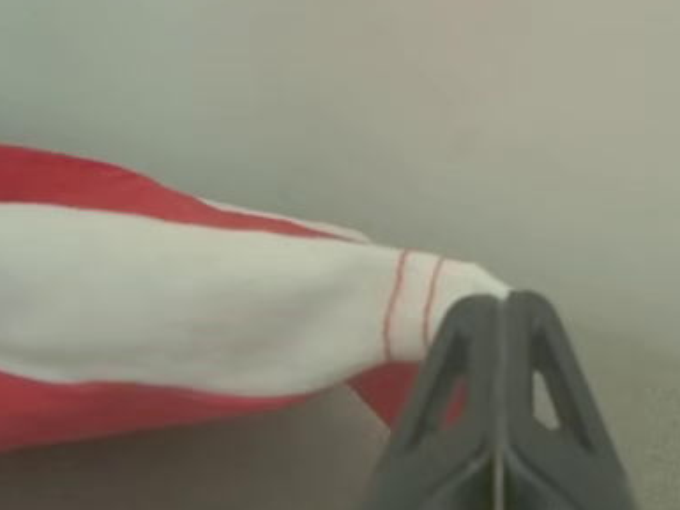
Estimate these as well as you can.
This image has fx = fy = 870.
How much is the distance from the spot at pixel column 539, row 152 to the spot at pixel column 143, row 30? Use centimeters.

27

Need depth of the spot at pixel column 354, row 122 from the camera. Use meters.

0.55

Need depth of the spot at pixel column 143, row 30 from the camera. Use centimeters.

59

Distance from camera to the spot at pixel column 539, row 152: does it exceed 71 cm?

no

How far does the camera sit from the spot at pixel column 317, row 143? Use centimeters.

57

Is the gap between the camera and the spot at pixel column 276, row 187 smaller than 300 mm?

no

